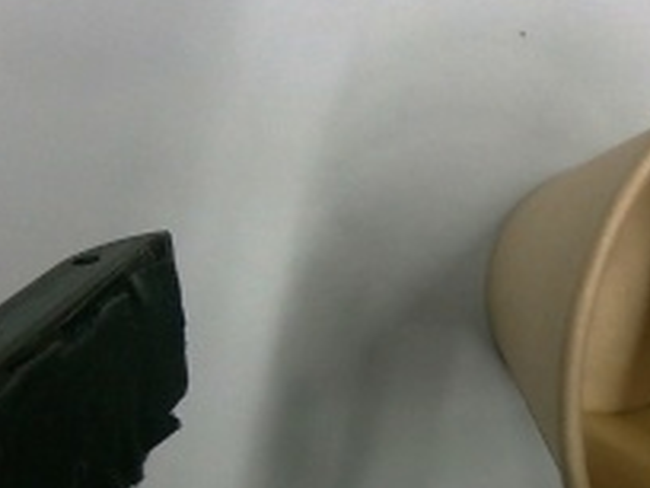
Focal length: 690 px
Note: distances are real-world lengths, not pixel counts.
The Euclidean distance from the spot at pixel (266, 330) to the spot at pixel (269, 250) measures 0.016 metres.
The vector from the spot at pixel (278, 365) to the spot at pixel (635, 304) has a length of 0.076 metres.
The depth of the spot at pixel (269, 250) is 0.144 metres.
Measured from the camera, the farther of the spot at pixel (568, 167) and the spot at pixel (565, 259) is the spot at pixel (568, 167).
As far as I can tell, the spot at pixel (266, 330) is 0.145 metres from the camera.
The estimated depth of the spot at pixel (278, 365) from the camera is 0.145 metres.
